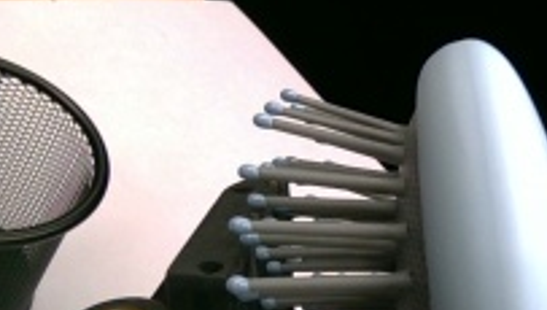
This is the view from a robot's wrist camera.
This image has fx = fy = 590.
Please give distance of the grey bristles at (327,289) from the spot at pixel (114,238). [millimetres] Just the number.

284

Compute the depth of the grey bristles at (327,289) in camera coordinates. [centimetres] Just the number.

8.2

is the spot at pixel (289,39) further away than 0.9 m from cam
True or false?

True

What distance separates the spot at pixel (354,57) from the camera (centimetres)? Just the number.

121.2

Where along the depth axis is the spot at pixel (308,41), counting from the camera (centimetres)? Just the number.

127.7

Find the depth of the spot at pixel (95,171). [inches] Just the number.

9.6

